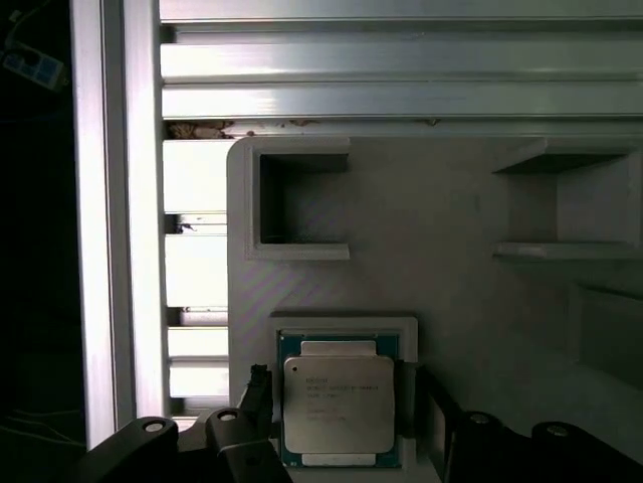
How far away from the viewer does the cpu located at 339,406 sit? Use a full sentence.
Answer: The camera is separated from the cpu located at 339,406 by 0.151 meters.
Give me the depth of point 335,106. Use a full sentence.
Answer: Seen from the camera, point 335,106 lies at a depth of 0.168 meters.
Am I right that point 630,258 is closer to the camera than point 616,391, or not? Answer yes or no.
Answer: Yes
Tell me the distance between the camera and point 415,67. Use a full sentence.
Answer: Relative to the camera, point 415,67 sits at a depth of 0.167 meters.
Roughly how far is the cpu located at 339,406 from point 415,67 in the actual scene? Use a full sentence.
Answer: Measured in 3D, the distance from the cpu located at 339,406 to point 415,67 is 0.141 meters.
For this image, determine the depth of the grey fixture located at 452,292. Use a full sentence.
Answer: Relative to the camera, the grey fixture located at 452,292 sits at a depth of 0.162 meters.
